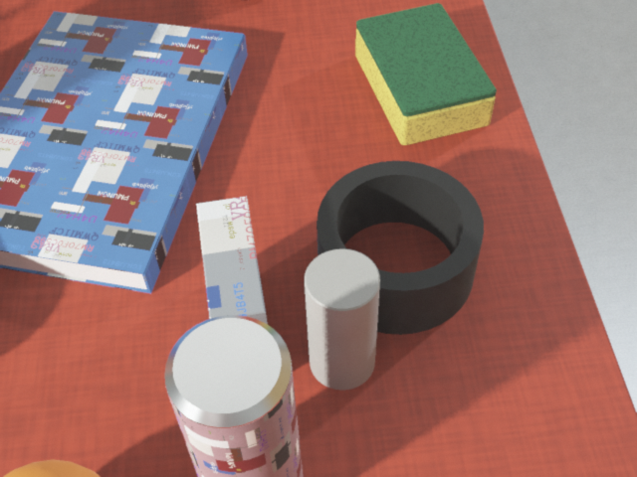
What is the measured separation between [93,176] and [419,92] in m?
0.234

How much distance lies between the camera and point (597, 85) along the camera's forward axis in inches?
77.47

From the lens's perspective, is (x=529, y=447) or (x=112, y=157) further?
(x=112, y=157)

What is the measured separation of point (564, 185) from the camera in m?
1.779

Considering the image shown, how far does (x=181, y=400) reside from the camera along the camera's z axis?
334mm

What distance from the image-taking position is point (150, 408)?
47.8 cm

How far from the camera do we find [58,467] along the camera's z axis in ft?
1.296

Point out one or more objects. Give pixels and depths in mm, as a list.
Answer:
- book (107, 144): 579 mm
- cylinder (341, 317): 419 mm

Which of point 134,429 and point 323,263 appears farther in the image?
point 134,429

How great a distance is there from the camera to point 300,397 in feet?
1.576

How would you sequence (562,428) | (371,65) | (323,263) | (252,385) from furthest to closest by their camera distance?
(371,65)
(562,428)
(323,263)
(252,385)

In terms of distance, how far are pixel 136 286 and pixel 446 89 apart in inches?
10.01

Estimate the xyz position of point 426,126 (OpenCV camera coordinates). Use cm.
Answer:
(7.7, -8.0, 59.0)

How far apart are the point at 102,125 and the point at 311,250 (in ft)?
0.592

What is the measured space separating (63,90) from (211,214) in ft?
0.719

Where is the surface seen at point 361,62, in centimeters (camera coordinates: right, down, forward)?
(3.4, -13.9, 64.8)

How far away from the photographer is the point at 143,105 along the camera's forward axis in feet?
1.978

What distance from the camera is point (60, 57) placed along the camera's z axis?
2.095ft
